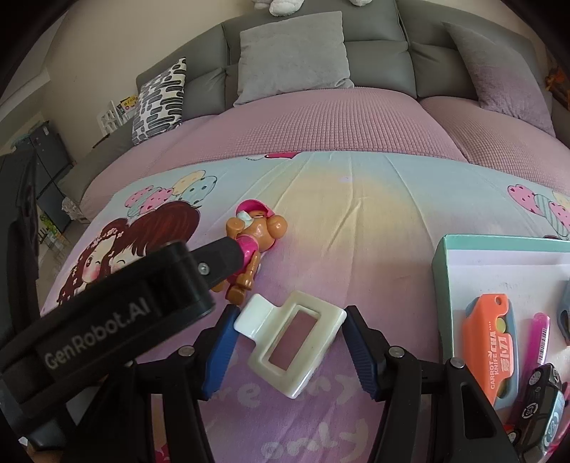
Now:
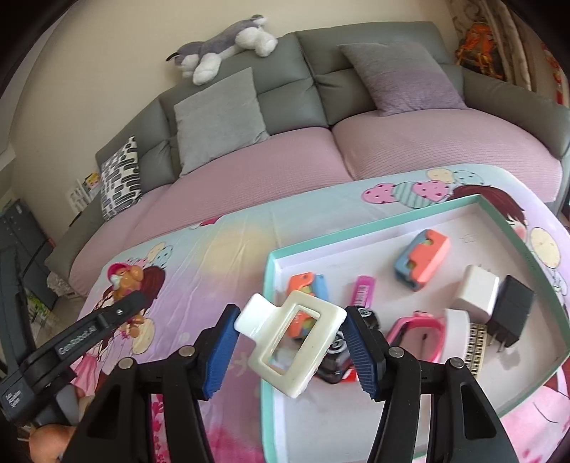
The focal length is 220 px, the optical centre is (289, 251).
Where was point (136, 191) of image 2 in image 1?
[175, 116]
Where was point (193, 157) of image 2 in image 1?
[255, 85]
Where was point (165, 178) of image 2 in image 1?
[212, 108]
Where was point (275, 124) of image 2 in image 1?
[359, 76]
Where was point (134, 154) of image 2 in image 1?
[182, 76]
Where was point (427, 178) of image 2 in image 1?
[556, 201]
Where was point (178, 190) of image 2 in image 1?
[230, 118]
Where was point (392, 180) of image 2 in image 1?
[529, 186]
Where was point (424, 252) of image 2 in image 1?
out of view
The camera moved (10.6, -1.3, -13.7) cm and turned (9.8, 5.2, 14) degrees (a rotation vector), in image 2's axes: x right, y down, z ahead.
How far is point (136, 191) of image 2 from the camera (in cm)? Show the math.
Match in image 1: (175, 116)
Lens distortion: too large to triangulate
Depth by eye: about 92.7 cm
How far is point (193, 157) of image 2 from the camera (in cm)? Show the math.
Match in image 1: (255, 85)
Lens distortion: too large to triangulate
Depth by eye: about 77.1 cm
